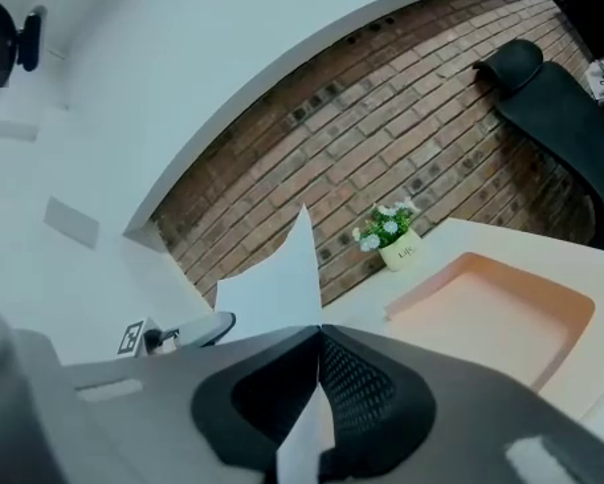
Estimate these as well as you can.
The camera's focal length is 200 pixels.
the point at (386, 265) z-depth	60.7 cm
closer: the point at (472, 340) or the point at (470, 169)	the point at (472, 340)
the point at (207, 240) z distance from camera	71.8 cm
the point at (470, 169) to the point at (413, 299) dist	50.1 cm
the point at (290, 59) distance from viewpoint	44.8 cm
